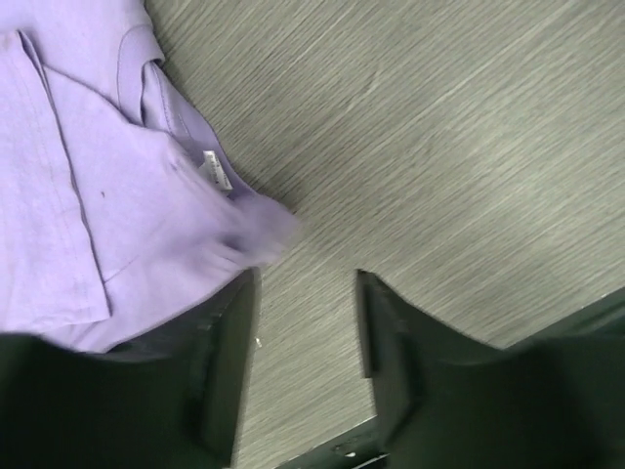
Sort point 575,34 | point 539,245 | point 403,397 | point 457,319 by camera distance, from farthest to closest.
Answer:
point 457,319 → point 539,245 → point 575,34 → point 403,397

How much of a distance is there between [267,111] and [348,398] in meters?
0.20

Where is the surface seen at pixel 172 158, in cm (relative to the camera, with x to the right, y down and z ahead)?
(-8.7, -4.6, 23.3)

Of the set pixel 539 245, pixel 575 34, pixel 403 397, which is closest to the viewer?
pixel 403 397

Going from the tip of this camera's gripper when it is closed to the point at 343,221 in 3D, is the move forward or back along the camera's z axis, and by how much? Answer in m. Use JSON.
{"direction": "forward", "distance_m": 0.089}

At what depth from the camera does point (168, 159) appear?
23.7cm

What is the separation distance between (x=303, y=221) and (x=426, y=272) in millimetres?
83

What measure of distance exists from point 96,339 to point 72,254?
0.229 feet

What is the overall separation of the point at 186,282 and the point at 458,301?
6.98 inches

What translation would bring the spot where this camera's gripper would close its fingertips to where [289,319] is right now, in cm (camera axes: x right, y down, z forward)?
(-1.4, 4.1, 11.5)

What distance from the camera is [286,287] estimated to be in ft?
0.84

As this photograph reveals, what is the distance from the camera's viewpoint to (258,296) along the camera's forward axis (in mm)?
263

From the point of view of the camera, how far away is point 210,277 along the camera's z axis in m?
0.24

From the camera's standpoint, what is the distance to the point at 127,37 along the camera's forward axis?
0.22 meters

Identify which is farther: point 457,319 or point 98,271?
point 98,271

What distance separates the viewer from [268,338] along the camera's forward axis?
0.27 metres

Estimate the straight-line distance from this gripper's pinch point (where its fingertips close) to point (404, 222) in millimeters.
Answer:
104

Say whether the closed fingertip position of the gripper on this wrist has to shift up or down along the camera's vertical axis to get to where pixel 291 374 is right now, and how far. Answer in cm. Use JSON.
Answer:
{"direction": "down", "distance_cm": 8.4}

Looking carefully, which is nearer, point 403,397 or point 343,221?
point 403,397

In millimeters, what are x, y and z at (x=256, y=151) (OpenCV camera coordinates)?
(-35, -50, 234)

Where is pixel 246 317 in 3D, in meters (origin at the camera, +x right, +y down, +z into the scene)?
(-0.023, 0.028, 0.129)

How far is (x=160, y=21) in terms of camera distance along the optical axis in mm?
221

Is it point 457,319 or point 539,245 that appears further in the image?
point 457,319

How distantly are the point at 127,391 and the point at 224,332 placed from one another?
0.05m

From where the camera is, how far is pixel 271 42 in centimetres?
21.5

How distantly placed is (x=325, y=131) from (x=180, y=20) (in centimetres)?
10.6

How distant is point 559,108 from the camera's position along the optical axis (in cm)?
20.2
